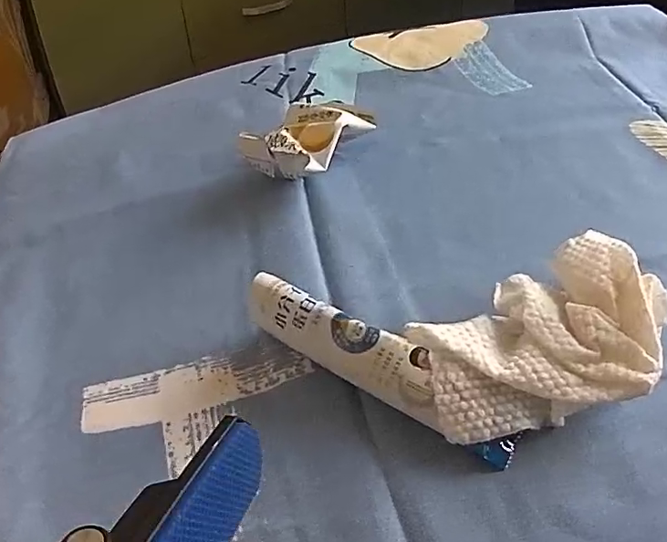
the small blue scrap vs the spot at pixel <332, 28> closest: the small blue scrap
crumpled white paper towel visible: yes
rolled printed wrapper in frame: yes
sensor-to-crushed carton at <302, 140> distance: 32.7 cm
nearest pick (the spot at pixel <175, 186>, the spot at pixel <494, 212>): the spot at pixel <494, 212>
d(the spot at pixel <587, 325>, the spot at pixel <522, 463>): 6.1 cm
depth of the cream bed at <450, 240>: not in frame
